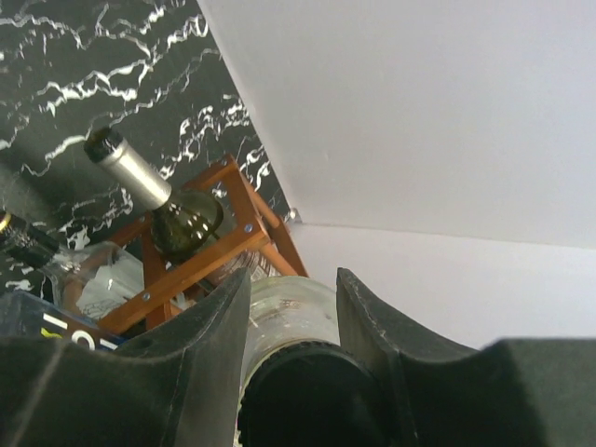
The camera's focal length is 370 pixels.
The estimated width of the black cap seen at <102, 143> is 1 in.
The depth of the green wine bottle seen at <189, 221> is 13 in.
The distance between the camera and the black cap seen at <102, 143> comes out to 10 in.
